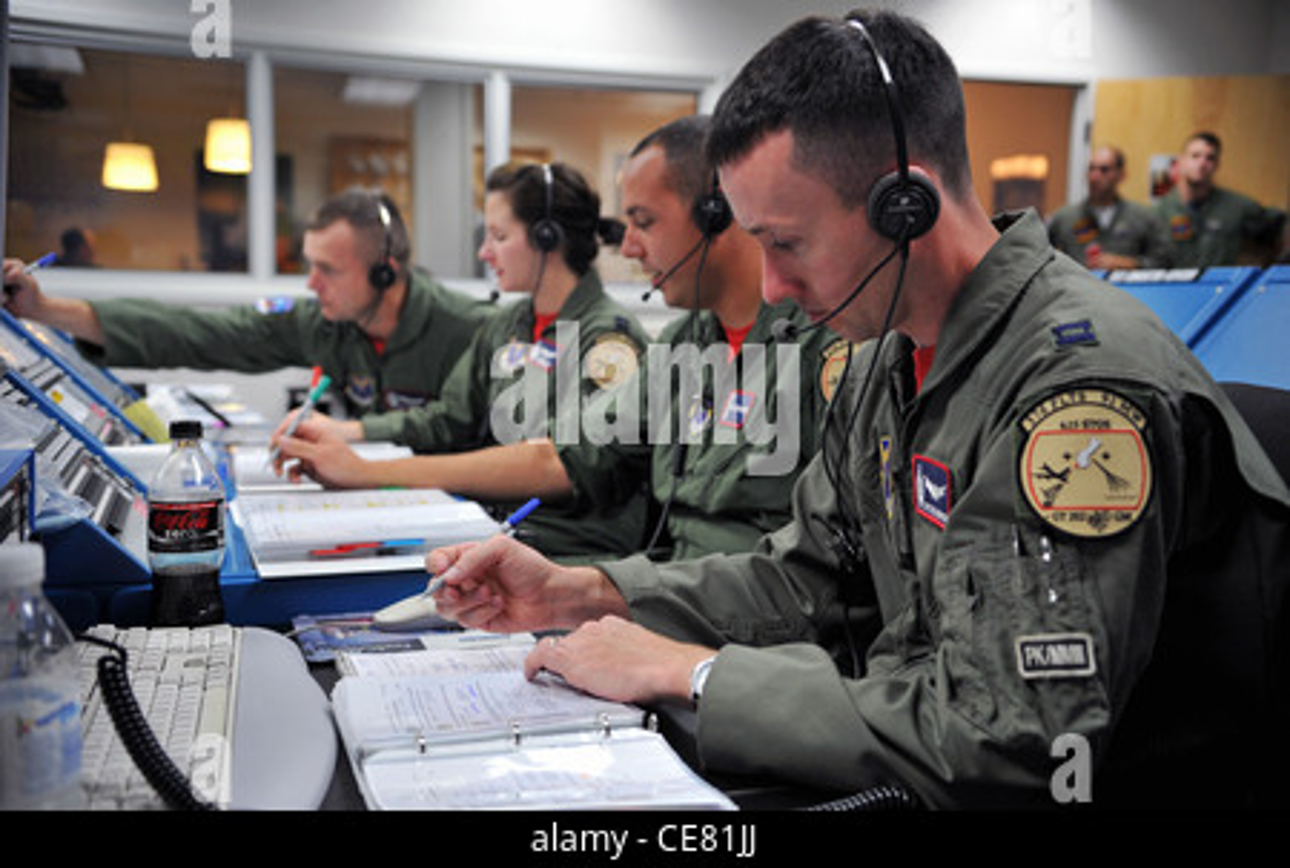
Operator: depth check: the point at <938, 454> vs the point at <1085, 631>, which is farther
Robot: the point at <938, 454>
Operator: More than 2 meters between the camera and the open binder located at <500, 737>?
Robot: no
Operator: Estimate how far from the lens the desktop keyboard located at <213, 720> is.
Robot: about 1.23 meters
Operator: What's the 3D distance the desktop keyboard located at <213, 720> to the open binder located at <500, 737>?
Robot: about 0.21 meters
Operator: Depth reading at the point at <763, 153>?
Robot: about 1.38 meters
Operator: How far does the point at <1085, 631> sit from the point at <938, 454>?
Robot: about 0.23 meters
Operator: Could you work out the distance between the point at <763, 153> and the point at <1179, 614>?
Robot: about 0.49 meters
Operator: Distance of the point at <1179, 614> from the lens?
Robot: about 1.28 meters
